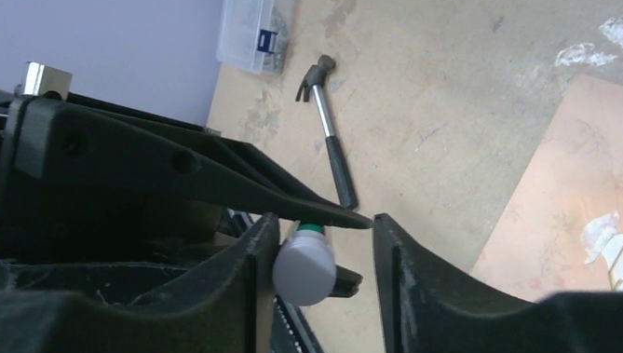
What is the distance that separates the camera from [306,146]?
0.48 m

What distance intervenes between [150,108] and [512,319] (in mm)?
795

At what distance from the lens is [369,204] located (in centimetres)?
39.1

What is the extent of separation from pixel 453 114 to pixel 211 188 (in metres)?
0.23

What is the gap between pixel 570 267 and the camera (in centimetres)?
23.5

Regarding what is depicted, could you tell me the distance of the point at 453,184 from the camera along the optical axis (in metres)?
0.31

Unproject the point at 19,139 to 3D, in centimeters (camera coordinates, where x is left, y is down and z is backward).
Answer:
(8.3, -1.1, -11.8)

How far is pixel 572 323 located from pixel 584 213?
0.23m

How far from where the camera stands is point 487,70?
0.938 ft

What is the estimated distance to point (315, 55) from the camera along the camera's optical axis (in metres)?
0.47

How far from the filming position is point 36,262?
0.13 m

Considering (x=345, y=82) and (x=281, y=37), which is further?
(x=281, y=37)

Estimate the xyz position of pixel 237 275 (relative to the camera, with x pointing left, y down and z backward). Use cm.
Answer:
(1.8, 2.4, -9.8)

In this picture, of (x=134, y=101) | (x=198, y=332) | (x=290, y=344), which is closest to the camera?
(x=198, y=332)

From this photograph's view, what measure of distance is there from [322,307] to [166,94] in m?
0.51

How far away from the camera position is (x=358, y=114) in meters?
0.41

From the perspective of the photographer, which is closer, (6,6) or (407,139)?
(407,139)

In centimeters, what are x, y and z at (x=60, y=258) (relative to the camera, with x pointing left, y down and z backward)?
(8.4, 2.7, -13.8)

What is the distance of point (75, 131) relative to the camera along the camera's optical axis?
0.12m

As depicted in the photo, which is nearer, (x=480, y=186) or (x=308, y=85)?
(x=480, y=186)

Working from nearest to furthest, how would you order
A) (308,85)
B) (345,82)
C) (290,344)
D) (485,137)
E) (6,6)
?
(485,137), (345,82), (308,85), (290,344), (6,6)

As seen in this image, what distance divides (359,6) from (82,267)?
14.24 inches

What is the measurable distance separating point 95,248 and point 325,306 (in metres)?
0.34
